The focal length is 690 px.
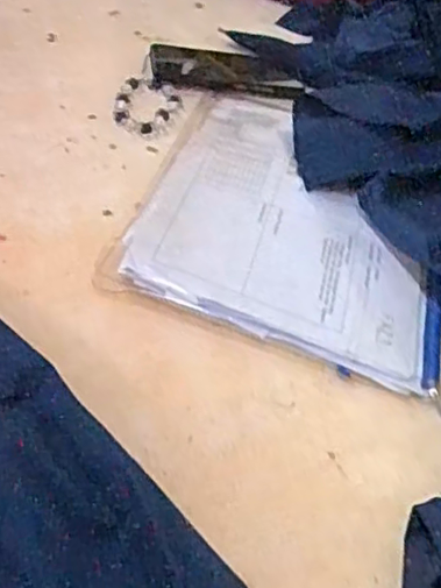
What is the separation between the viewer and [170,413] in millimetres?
434

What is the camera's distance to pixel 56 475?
37.4cm

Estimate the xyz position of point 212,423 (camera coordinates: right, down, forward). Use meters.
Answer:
(-0.006, 0.080, 0.437)

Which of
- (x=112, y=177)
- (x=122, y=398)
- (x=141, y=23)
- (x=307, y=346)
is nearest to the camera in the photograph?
(x=122, y=398)

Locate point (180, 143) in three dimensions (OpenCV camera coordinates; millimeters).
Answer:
(-36, -138, 627)

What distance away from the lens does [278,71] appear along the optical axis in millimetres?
769

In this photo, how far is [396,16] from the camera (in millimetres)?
755

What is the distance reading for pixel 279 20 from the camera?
0.88m

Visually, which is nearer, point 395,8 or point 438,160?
point 438,160

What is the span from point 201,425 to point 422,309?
200 millimetres

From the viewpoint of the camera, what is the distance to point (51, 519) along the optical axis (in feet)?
1.17

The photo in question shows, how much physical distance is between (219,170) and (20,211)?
0.18m

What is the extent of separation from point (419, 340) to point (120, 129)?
32.5cm

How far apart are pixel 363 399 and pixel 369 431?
2.3 centimetres

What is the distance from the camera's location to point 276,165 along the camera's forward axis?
24.32 inches

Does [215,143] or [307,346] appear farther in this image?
[215,143]

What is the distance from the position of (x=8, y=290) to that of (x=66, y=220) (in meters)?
0.09

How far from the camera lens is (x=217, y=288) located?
49.3cm

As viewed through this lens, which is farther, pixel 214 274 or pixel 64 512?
pixel 214 274

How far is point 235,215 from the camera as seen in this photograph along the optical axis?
55.0 centimetres

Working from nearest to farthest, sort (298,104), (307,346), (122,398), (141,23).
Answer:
(122,398)
(307,346)
(298,104)
(141,23)

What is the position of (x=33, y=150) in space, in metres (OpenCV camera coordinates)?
(-0.165, -0.126, 0.591)

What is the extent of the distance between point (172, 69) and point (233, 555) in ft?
1.67
